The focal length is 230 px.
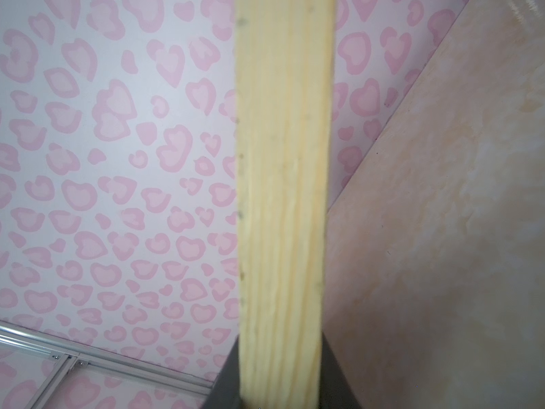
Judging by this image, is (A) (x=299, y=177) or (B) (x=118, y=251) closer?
(A) (x=299, y=177)

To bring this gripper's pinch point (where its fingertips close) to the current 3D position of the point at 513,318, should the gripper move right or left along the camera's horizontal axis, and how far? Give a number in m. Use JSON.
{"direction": "right", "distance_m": 0.202}

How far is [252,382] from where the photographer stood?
0.061 meters

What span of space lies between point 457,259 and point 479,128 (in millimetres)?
170

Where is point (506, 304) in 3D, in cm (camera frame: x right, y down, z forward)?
(20.6, 8.2, 19.3)

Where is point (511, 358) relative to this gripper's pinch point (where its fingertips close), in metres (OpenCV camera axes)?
(0.191, 0.066, 0.084)

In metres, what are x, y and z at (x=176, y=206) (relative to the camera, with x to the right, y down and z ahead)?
(-0.228, 0.005, 0.552)

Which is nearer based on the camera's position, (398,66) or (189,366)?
(398,66)

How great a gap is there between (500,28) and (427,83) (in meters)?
0.108

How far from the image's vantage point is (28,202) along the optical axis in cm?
52.9

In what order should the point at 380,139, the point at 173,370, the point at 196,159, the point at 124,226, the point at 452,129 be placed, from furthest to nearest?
the point at 173,370 → the point at 124,226 → the point at 196,159 → the point at 380,139 → the point at 452,129

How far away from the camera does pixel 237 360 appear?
7.1 cm

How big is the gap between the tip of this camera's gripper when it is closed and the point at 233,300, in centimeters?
60.1

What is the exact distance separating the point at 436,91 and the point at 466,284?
1.060 ft

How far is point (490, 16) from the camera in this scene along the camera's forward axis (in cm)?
35.4

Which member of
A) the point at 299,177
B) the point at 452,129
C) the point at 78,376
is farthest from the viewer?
the point at 78,376

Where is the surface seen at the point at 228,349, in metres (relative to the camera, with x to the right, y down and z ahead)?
(-0.136, 0.416, 0.708)

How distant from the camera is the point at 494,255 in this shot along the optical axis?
0.216m

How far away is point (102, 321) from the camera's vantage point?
63.8 cm

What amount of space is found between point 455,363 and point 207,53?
0.569m

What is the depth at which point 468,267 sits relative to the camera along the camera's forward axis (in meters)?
0.231

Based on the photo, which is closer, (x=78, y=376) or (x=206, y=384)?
(x=78, y=376)

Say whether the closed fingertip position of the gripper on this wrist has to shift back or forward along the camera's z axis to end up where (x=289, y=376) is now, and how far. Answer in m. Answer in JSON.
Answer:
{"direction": "back", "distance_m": 0.035}

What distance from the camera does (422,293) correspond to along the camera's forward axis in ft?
0.856

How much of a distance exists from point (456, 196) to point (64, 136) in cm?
70.5

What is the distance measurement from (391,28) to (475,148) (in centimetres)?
32.1

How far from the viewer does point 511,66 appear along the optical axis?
0.286 metres
